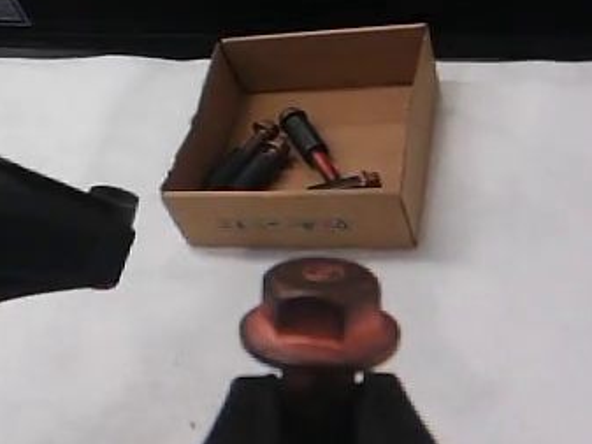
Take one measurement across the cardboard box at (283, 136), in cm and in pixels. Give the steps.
Actual size ≈ 15.3 cm
Opposite edges: (187, 136), (431, 136)
Size in pixels = 431 - 187 = 244 px
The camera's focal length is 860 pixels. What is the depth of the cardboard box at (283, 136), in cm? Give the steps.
Distance from the camera = focal length × actual size / size in pixels = 860 × 15.3 / 244 = 53.9 cm
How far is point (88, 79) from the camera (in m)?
0.676
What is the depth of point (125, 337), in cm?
50.7
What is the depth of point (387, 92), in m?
0.586
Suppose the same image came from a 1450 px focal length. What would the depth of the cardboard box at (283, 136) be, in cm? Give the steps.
Distance from the camera = focal length × actual size / size in pixels = 1450 × 15.3 / 244 = 90.9 cm
